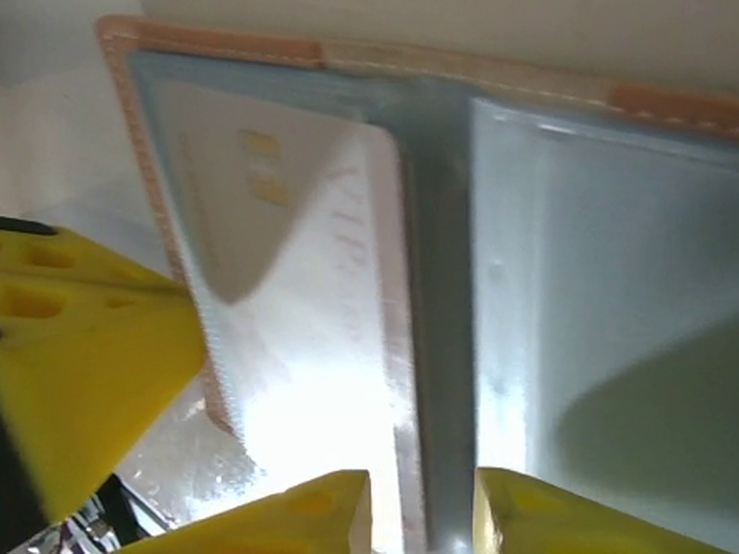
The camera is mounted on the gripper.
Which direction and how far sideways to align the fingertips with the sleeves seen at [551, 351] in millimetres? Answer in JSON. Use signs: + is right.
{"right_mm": 17}
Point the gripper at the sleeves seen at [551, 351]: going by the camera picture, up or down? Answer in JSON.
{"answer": "up"}
